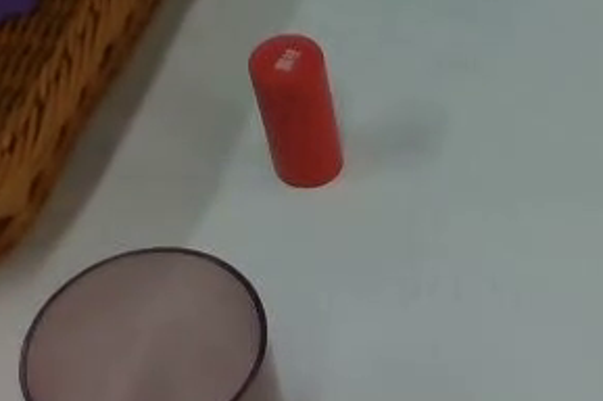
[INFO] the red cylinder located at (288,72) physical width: 2.7 centimetres
